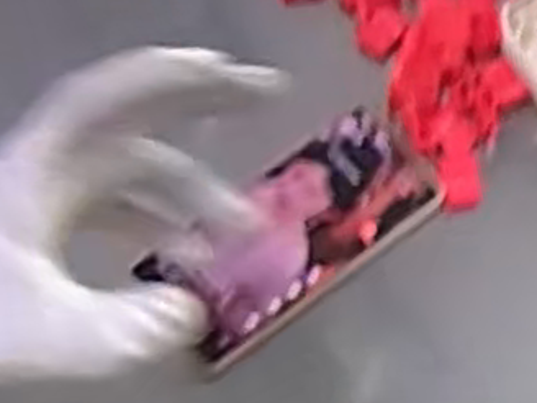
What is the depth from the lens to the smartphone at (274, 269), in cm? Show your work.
Edges: (198, 345), (435, 174)
Real size parallel to the image plane ≈ 15.4 cm
Apparent size = √((435 − 198)² + (345 − 174)²) = 292 px
Focal length ≈ 1270 px
Distance = focal length × real size ÷ apparent size = 1270 × 15.4 ÷ 292 = 67.0 cm
